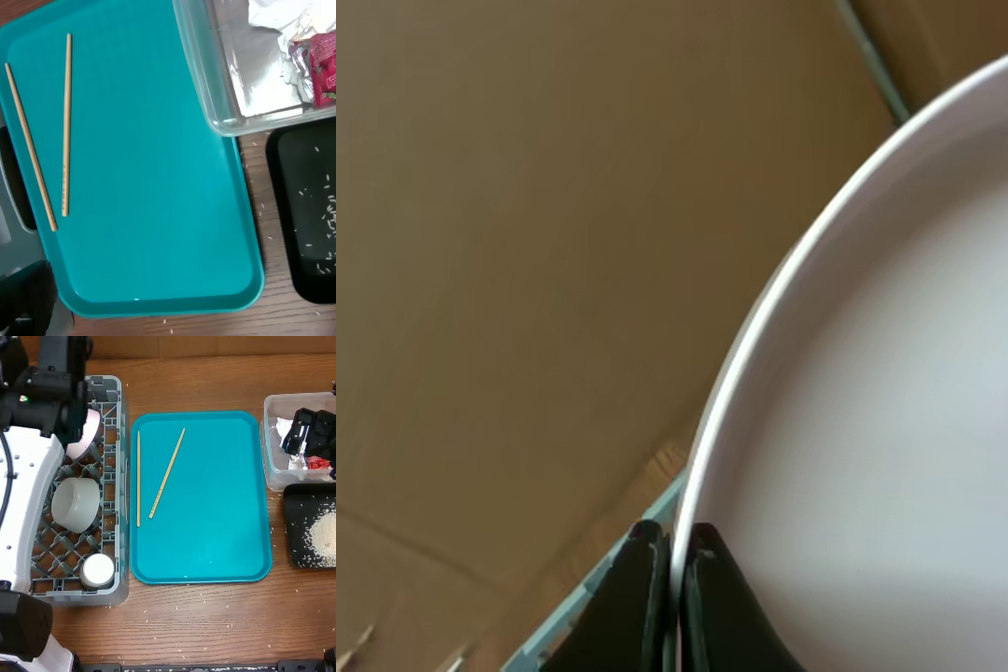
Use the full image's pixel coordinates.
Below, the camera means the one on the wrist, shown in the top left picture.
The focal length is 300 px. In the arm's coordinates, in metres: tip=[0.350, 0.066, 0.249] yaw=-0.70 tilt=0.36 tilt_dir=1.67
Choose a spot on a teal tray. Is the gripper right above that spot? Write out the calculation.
Teal tray: at (155, 205)
Spot straight below the gripper: (260, 160)
Error right in the picture ≈ -0.127 m
Error up in the picture ≈ -0.065 m
Picture right, in the arm's axes = (cos(yaw), sin(yaw)) = (cos(-0.70), sin(-0.70)) = (0.765, -0.644)
Picture up, in the arm's axes = (-sin(yaw), cos(yaw)) = (0.644, 0.765)
Move = error right × picture right + error up × picture up = -0.127 × (0.765, -0.644) + (-0.065) × (0.644, 0.765) = (-0.139, 0.032) m
Target = tip + move = (0.350, 0.066) + (-0.139, 0.032) = (0.211, 0.098) m
Length of the move = √((-0.139)² + 0.032²) = 0.143 m
Lined up (within 0.02 m)? 0.143 ≥ 0.02, so no
